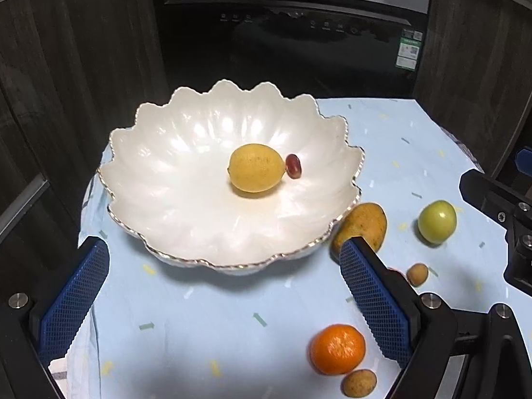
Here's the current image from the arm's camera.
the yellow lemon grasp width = 2.5 inches
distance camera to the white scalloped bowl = 12.6 inches
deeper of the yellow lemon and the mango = the yellow lemon
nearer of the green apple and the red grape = the green apple
